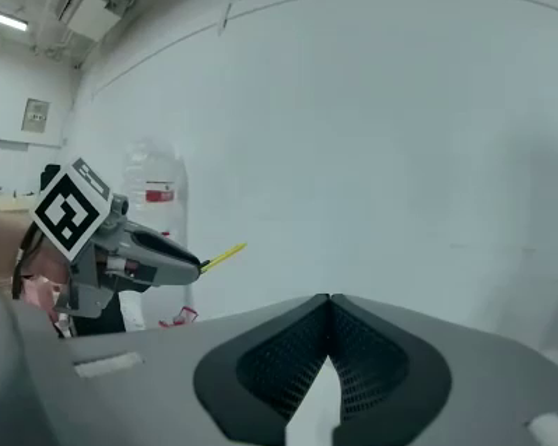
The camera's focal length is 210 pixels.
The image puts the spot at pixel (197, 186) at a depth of 110.1 cm.
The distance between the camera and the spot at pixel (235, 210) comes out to 97.4 cm.
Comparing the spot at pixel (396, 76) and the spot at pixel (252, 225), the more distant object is the spot at pixel (252, 225).
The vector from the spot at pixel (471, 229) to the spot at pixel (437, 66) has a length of 58.6 cm.
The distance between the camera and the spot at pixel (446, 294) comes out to 55.3 cm.
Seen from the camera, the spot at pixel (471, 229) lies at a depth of 49.1 cm.
